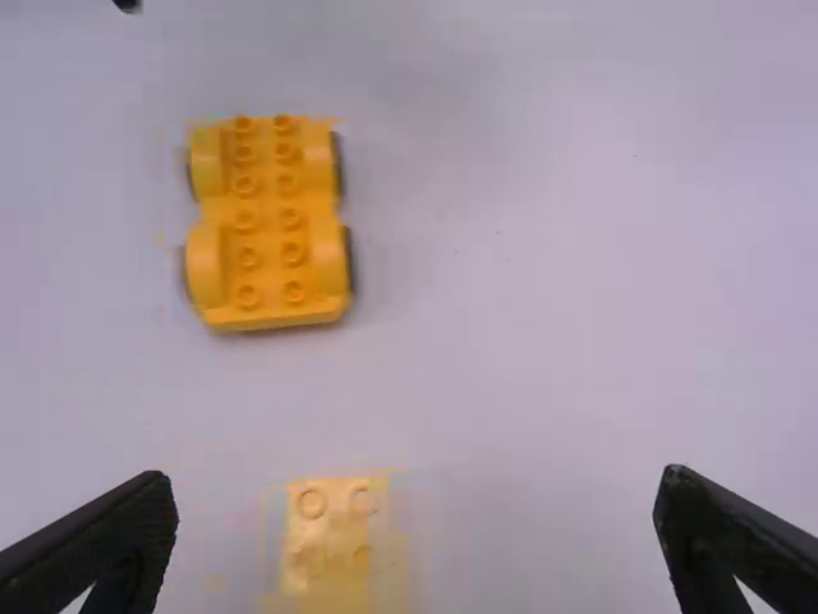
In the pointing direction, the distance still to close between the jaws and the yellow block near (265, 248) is 4.3 inches.
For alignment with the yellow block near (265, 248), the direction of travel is left.
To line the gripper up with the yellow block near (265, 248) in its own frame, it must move 0.5 inches up.
